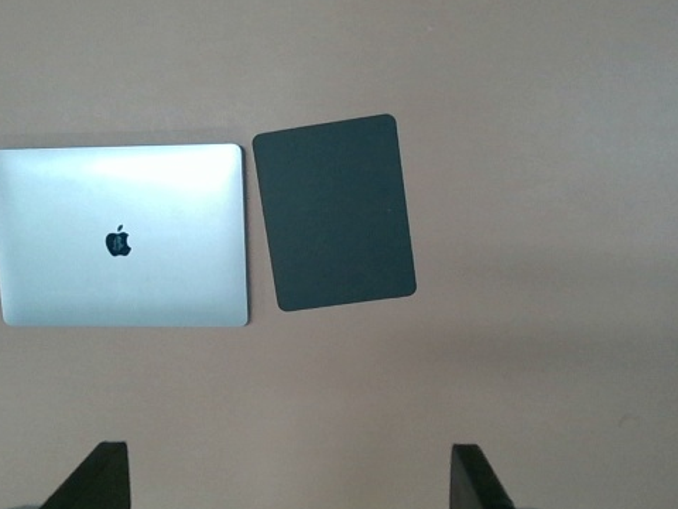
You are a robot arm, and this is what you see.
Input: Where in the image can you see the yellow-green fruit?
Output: Can't see any yellow-green fruit.
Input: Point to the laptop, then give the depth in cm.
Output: (x=122, y=236), 63.3 centimetres
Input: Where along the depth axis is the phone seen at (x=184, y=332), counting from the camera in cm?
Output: Not found.
